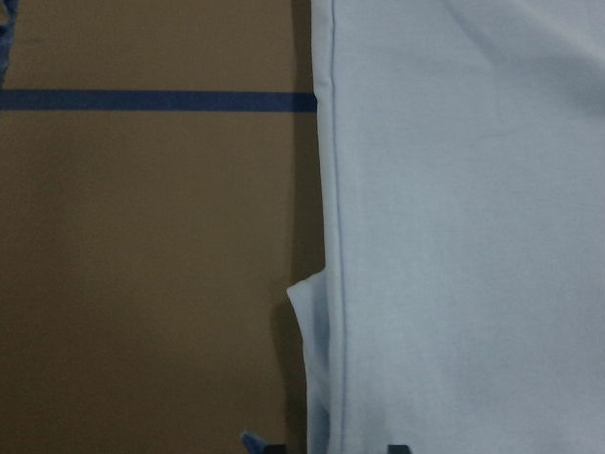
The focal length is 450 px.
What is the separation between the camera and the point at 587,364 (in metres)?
0.18

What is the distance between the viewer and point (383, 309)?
0.585 ft

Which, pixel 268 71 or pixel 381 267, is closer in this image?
pixel 381 267

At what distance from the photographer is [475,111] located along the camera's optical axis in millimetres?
211

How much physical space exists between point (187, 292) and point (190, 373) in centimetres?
3.1

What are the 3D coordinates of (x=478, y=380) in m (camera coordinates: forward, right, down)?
(0.176, 0.069, 0.060)

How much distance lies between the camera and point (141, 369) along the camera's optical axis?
0.17 meters

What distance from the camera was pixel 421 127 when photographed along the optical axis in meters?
0.21

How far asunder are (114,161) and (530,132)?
0.617 ft

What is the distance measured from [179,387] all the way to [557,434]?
14.7 cm

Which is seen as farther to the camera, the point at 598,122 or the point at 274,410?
the point at 598,122

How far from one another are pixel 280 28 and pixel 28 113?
0.12 m

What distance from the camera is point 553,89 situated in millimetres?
218

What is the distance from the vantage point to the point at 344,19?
218 mm

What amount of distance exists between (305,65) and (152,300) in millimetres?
126

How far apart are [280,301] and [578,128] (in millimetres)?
162

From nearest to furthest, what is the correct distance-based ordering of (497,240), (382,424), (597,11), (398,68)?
(382,424), (497,240), (398,68), (597,11)

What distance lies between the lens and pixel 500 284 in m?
0.19

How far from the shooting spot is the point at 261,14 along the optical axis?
0.719ft

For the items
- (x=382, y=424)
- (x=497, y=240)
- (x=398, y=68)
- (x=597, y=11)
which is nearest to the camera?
(x=382, y=424)

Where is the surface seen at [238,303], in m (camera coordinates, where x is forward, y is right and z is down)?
(0.180, -0.025, 0.030)

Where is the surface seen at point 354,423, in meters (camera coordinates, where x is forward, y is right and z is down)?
(0.165, 0.019, 0.072)

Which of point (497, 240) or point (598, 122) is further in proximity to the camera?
point (598, 122)
